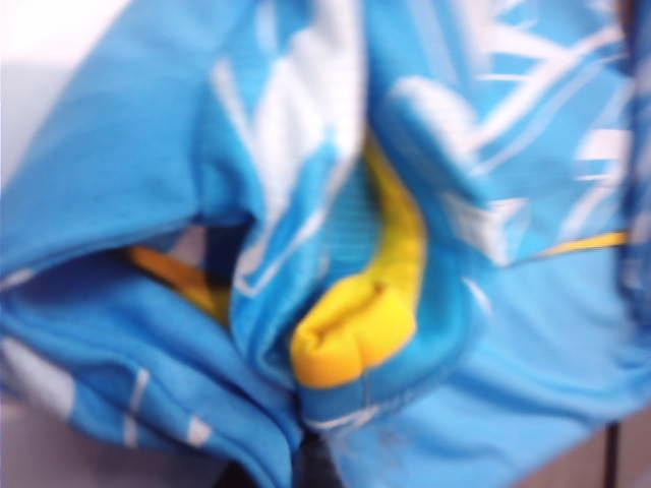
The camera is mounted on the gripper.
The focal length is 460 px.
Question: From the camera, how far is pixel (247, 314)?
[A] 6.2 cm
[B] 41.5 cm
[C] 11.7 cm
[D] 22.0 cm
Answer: [C] 11.7 cm

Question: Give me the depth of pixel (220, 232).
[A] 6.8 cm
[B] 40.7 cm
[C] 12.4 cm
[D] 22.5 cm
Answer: [C] 12.4 cm

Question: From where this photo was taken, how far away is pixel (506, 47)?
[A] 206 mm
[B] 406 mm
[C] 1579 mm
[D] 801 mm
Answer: [A] 206 mm

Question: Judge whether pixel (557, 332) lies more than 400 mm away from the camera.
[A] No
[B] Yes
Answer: [A] No

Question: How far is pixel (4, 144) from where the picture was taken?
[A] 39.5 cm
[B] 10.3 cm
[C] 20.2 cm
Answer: [B] 10.3 cm

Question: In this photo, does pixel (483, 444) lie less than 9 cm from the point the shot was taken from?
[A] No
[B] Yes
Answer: [A] No

